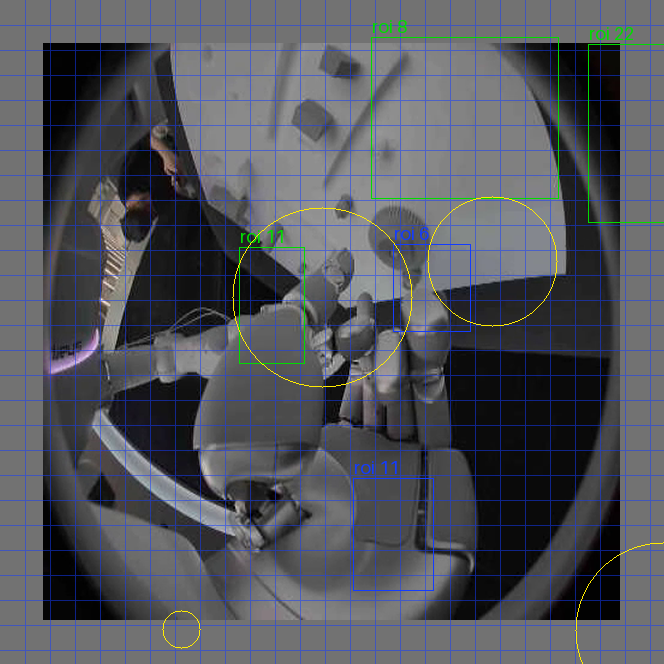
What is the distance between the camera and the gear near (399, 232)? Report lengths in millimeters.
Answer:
124 mm
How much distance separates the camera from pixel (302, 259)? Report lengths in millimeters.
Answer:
260 mm
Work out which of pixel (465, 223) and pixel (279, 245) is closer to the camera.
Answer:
Pixel (465, 223)
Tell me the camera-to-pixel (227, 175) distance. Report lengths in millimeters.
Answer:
143 mm
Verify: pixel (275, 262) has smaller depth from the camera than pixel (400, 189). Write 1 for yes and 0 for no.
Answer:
0
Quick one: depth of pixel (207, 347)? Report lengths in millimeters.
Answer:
308 mm
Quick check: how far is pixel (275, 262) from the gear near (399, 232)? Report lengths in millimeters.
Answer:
337 mm
